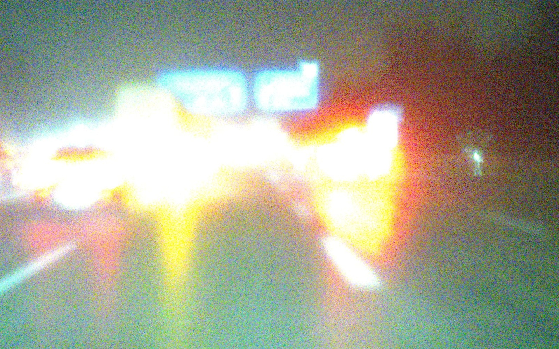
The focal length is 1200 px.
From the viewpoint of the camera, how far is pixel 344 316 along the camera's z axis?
10434 mm

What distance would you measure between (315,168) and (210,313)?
60.4m

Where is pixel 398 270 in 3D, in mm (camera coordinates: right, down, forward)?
(1361, 1089, 13777)

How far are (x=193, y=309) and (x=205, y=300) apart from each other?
32 cm

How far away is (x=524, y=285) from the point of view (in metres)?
12.7

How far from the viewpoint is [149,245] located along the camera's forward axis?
56.9 feet

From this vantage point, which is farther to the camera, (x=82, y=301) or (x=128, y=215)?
(x=128, y=215)

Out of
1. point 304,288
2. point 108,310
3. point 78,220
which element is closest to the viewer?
point 108,310

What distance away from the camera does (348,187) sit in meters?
38.6

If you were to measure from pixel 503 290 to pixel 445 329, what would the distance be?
297cm

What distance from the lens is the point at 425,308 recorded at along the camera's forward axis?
35.7ft

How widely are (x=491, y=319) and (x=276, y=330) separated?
6.42ft

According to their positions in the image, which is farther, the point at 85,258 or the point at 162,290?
the point at 85,258

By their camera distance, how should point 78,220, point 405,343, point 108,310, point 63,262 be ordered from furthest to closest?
point 78,220 > point 63,262 > point 108,310 > point 405,343

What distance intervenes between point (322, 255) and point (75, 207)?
6647mm

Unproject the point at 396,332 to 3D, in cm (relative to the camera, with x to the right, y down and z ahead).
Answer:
(94, 126, 965)

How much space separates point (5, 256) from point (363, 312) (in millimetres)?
6263

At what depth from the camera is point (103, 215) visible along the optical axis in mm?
21432

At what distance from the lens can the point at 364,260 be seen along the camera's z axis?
15.4 m

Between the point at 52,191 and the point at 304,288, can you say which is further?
the point at 52,191

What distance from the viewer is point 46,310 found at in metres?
10.8

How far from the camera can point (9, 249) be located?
1632 cm

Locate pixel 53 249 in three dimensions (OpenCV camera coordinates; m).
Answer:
(-3.10, 1.03, 16.40)
